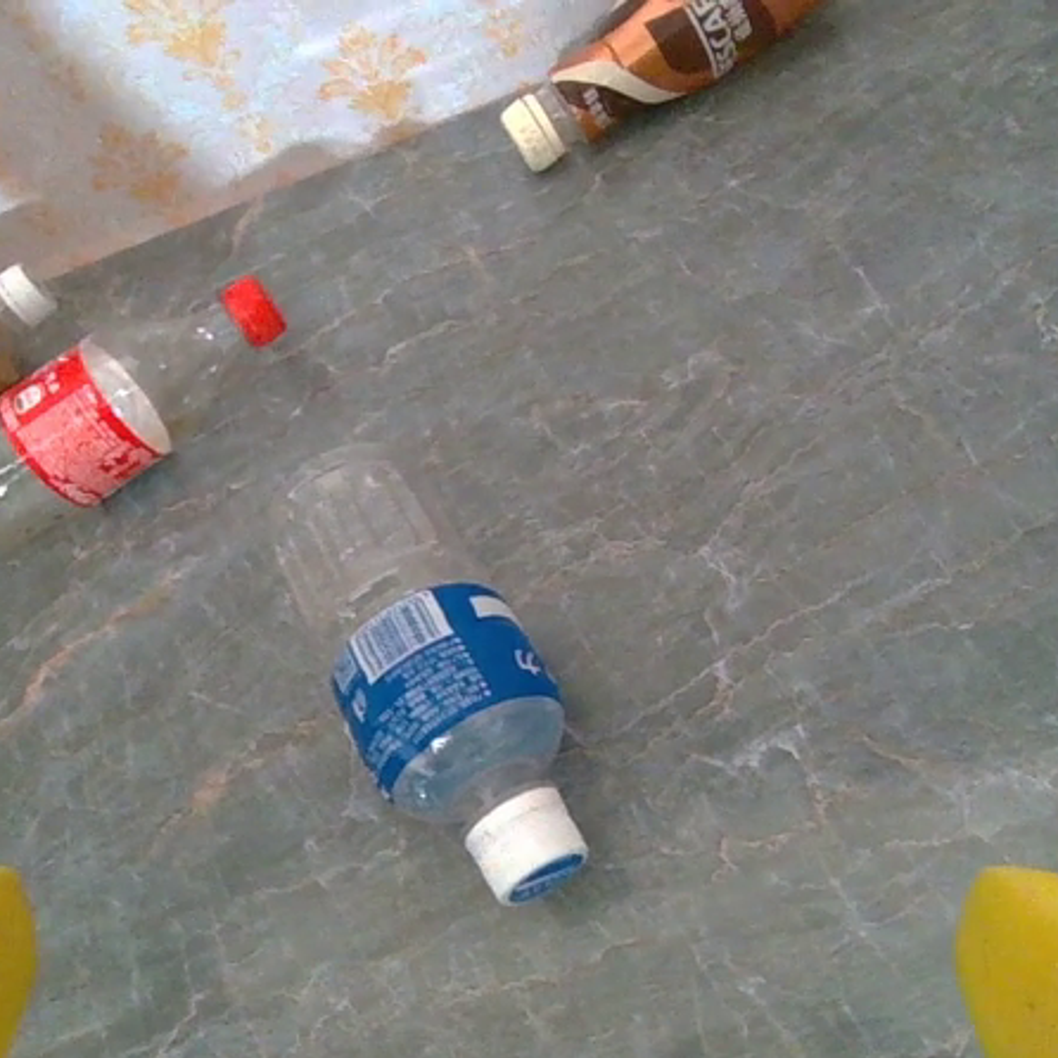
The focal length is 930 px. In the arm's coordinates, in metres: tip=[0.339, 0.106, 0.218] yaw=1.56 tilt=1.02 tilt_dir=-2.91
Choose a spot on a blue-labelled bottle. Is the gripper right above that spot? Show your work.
Blue-labelled bottle: at (435, 691)
Spot straight below the gripper: (750, 1025)
Error right in the image ≈ -0.070 m
Error up in the image ≈ 0.084 m
Image right, in the arm's axes = (cos(yaw), sin(yaw)) = (cos(1.56), sin(1.56)) = (0.011, 1.000)
Image up, in the arm's axes = (-sin(yaw), cos(yaw)) = (-1.000, 0.011)
Move = error right × image right + error up × image up = -0.070 × (0.011, 1.000) + 0.084 × (-1.000, 0.011) = (-0.085, -0.069) m
Goal = tip + move = (0.339, 0.106) + (-0.085, -0.069) = (0.254, 0.037) m
Length of the move = √((-0.085)² + (-0.069)²) = 0.109 m
Lined up (within 0.02 m)? 0.109 ≥ 0.02, so no
